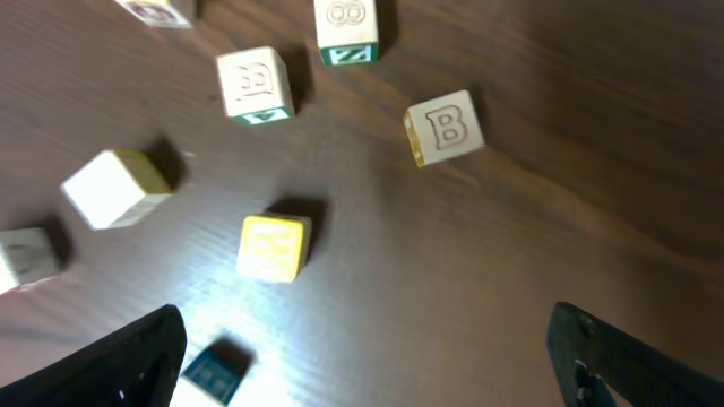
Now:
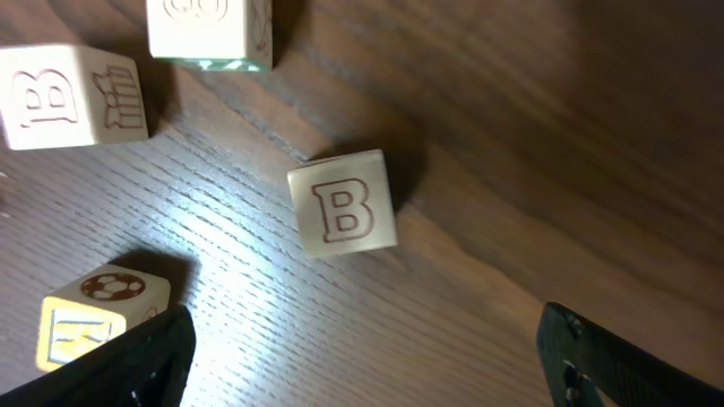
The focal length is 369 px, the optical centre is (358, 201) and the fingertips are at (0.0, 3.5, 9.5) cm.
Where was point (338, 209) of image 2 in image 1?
[443, 126]
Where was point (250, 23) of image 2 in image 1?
[376, 23]
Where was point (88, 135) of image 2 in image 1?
[278, 100]
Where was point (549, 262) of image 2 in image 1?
[581, 168]
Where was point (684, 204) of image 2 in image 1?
[670, 116]
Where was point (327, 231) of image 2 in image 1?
[438, 141]
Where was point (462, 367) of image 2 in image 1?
[530, 256]
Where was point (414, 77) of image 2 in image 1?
[468, 54]
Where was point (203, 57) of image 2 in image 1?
[350, 43]
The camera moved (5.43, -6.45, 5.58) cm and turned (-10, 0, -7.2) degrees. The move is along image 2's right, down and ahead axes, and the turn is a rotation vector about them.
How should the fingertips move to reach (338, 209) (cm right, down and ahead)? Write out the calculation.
Match in image 1: (443, 126)
Lens distortion: small
Without the rotation = (443, 126) rotated by (10, 0, 7.2) degrees = (461, 68)
Parallax in y = 68 - 209 = -141 px
Pixels from centre = 68 - 201 = -133 px
Depth = (focal length * move down - pixels from centre * move ahead) / parallax = (369 * (-6.45) - (-133) * 5.58) / (-141) = (-2380.05 - (-742.14)) / (-141) = -1637.91 / (-141) = 11.6 cm
Right of the camera = (x - centre x) * depth / focal length = (338 - 358) * 11.6 / 369 = -0.6 cm
Down from the camera = (y - centre y) * depth / focal length = (209 - 201) * 11.6 / 369 = 0.3 cm
Offset = (right, down, depth) - fingertips = (-0.6, 0.3, 11.6) - (0.0, 3.5, 9.5) = (-0.6, -3.2, 2.1) cm
Would the fingertips close on that exact spot? no
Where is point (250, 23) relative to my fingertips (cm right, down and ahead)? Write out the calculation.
Match in image 1: (376, 23)
Lens distortion: small
Without the rotation = (376, 23) rotated by (10, 0, 7.2) degrees = (407, -60)
Parallax in x = 407 - 250 = 157 px
Pixels from centre = 407 - 358 = 49 px
Depth = (focal length * move right - pixels from centre * move ahead) / parallax = (369 * 5.43 - 49 * 5.58) / 157 = (2003.67 - 273.42) / 157 = 1730.25 / 157 = 11.0 cm
Right of the camera = (x - centre x) * depth / focal length = (250 - 358) * 11.0 / 369 = -3.2 cm
Down from the camera = (y - centre y) * depth / focal length = (23 - 201) * 11.0 / 369 = -5.3 cm
Offset = (right, down, depth) - fingertips = (-3.2, -5.3, 11.0) - (0.0, 3.5, 9.5) = (-3.2, -8.8, 1.5) cm
Would the fingertips close on that exact spot? no
